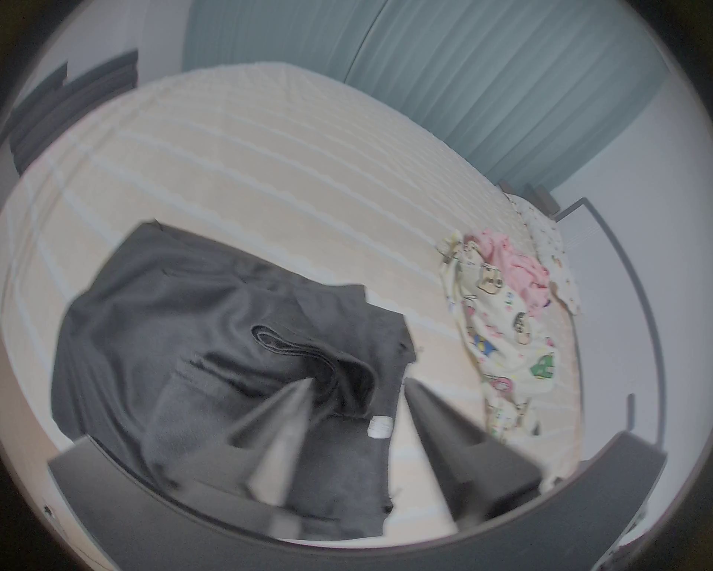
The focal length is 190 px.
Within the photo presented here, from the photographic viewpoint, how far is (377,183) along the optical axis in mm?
326

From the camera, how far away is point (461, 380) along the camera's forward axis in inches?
8.84

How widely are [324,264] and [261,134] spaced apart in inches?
10.84

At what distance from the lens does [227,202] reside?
187 mm

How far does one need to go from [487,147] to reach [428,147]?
0.849 meters

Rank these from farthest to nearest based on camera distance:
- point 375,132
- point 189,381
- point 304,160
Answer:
point 375,132
point 304,160
point 189,381

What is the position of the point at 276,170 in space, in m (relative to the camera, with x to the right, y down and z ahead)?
(-0.112, -0.164, 0.238)

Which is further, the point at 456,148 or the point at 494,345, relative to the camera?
the point at 456,148

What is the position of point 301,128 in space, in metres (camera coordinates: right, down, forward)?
(-0.108, -0.318, 0.316)

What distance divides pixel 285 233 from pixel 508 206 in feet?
3.765

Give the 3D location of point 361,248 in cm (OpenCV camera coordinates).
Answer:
(0.8, -4.6, 24.1)

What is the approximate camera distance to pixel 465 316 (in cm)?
25.5

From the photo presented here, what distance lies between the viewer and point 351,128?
404mm

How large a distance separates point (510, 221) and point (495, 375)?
2.643 ft

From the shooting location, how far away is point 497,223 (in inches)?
22.41

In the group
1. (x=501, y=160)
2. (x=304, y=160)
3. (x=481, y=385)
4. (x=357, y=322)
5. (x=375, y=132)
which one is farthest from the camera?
(x=501, y=160)

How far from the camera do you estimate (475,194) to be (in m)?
0.601

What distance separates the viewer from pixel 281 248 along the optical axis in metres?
0.194

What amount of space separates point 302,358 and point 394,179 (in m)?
0.370

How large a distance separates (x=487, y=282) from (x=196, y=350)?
324mm

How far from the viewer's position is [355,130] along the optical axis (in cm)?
41.1

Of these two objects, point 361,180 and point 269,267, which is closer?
point 269,267

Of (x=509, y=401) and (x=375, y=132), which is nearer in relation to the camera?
(x=509, y=401)
